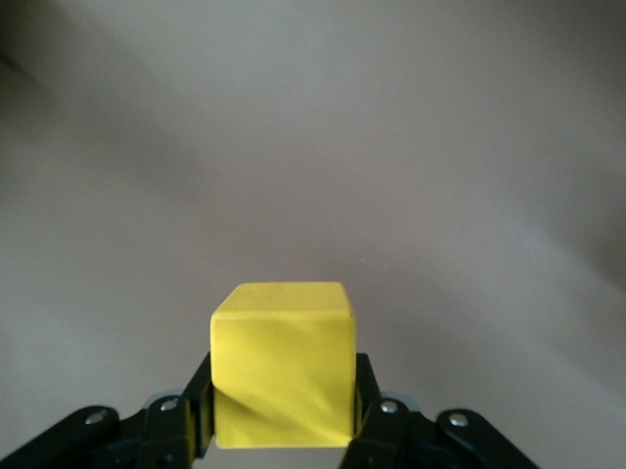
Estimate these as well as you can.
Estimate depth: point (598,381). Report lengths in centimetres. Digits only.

44.3

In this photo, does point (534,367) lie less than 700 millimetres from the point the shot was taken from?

Yes

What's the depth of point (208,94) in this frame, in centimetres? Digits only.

42.3

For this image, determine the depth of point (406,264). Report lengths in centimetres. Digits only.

43.9

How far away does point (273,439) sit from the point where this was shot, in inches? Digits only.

5.2

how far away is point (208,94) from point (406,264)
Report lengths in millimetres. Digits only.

296

